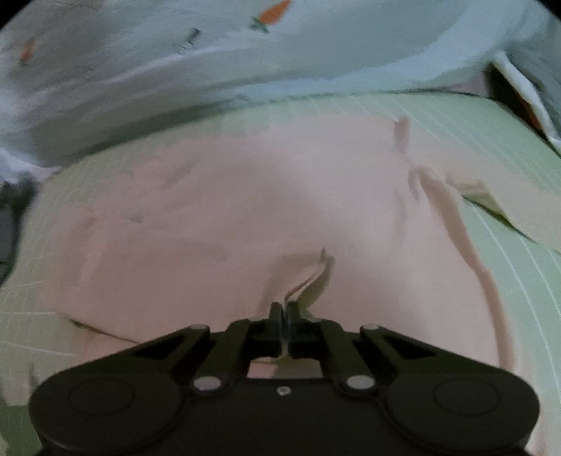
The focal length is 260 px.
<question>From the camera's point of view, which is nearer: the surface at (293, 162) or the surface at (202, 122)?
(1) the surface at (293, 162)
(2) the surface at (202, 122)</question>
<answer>1</answer>
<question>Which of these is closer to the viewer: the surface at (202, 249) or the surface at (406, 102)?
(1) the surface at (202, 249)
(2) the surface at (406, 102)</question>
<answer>1</answer>
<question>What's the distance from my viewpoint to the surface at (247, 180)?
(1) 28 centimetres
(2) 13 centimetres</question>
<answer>1</answer>
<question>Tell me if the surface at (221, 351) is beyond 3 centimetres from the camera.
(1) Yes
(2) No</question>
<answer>1</answer>
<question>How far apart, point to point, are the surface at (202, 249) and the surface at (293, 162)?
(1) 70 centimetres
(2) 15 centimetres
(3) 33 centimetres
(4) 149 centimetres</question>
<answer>2</answer>
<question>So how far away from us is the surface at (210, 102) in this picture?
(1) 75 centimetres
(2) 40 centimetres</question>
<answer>2</answer>
